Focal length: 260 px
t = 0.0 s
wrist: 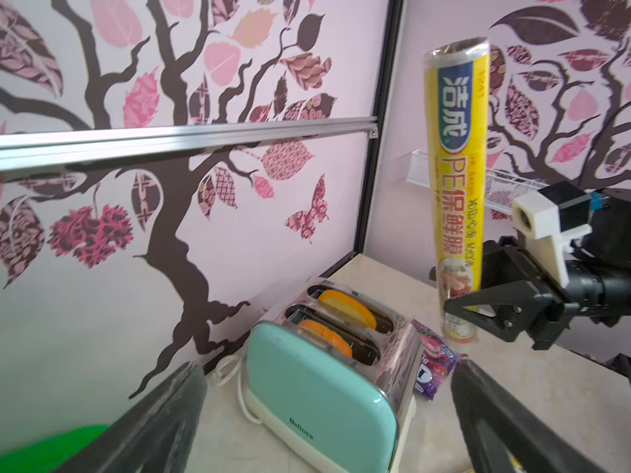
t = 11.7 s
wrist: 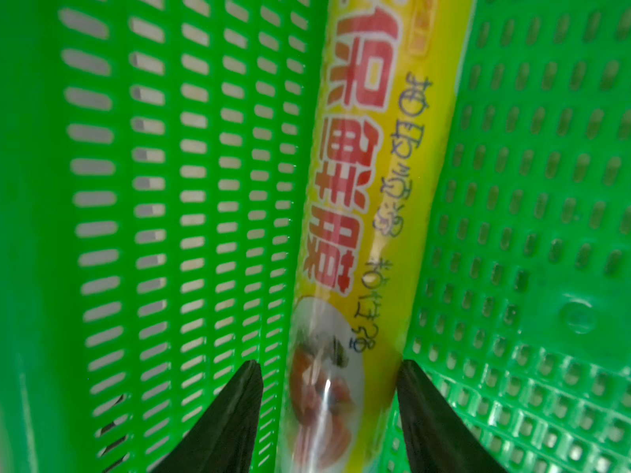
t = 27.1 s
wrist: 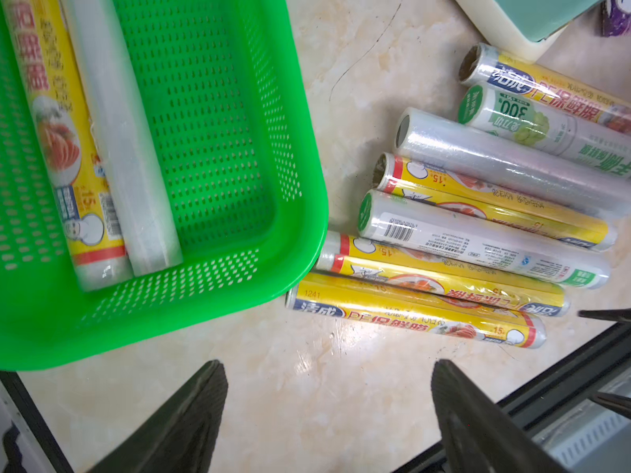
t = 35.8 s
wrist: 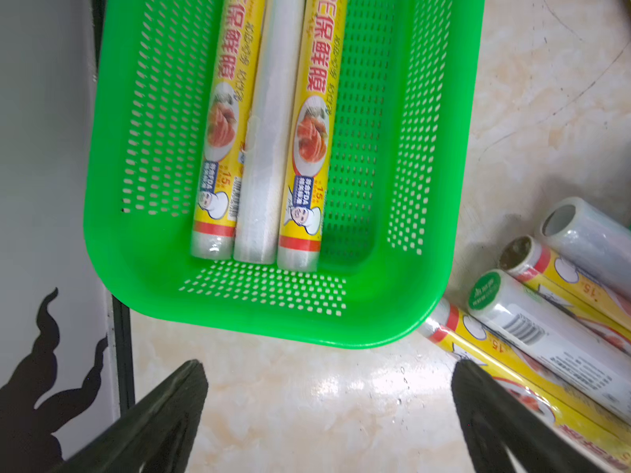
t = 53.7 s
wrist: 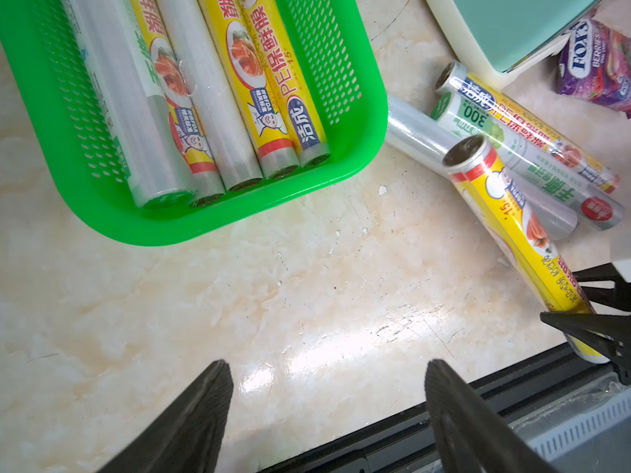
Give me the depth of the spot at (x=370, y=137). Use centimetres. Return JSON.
{"estimate_cm": 23.8}
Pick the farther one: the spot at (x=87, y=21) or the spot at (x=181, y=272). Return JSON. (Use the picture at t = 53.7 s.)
{"estimate": "spot at (x=181, y=272)"}
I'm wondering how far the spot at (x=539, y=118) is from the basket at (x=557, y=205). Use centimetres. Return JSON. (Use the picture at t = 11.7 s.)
{"estimate_cm": 2.5}
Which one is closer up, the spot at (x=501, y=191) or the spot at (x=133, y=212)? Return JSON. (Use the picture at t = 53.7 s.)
{"estimate": "spot at (x=133, y=212)"}
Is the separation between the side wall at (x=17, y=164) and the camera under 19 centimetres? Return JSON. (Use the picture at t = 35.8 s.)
{"estimate": false}
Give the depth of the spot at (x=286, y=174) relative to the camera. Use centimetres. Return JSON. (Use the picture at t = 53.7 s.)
{"estimate_cm": 28.7}
